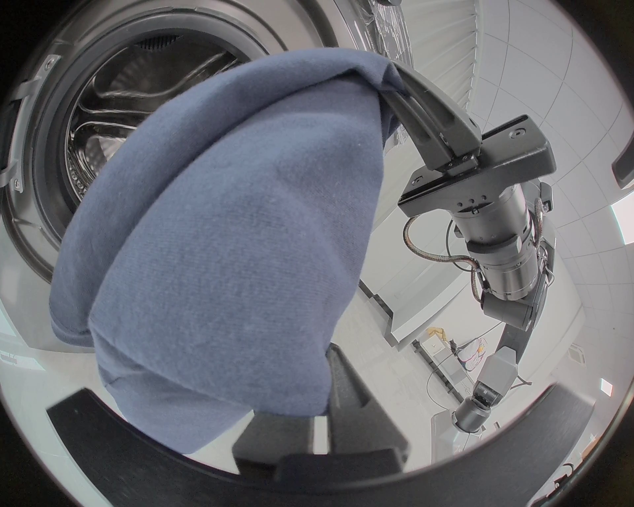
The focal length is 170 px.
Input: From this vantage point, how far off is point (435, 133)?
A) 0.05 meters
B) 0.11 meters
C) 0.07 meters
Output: C
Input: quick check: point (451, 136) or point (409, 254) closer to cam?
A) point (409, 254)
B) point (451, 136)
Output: B
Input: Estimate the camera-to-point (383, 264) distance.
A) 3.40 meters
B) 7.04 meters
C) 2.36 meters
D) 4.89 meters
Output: C
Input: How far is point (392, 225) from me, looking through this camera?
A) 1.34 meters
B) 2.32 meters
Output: B
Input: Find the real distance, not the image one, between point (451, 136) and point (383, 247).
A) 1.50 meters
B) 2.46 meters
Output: B
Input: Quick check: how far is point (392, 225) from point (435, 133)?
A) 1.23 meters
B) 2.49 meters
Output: B
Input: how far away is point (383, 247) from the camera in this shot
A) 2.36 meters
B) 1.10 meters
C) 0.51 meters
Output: A
